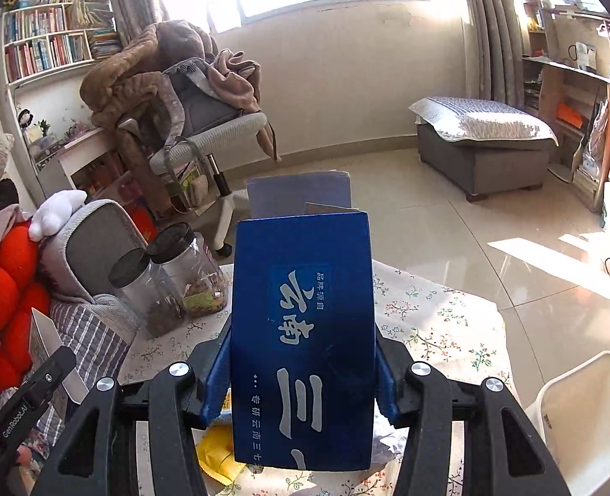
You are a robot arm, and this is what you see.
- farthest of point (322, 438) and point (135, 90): Point (135, 90).
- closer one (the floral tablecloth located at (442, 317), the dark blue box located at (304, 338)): The dark blue box.
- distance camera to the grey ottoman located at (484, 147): 81.0 cm.
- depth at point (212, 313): 46.3 cm.
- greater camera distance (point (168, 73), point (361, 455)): Point (168, 73).
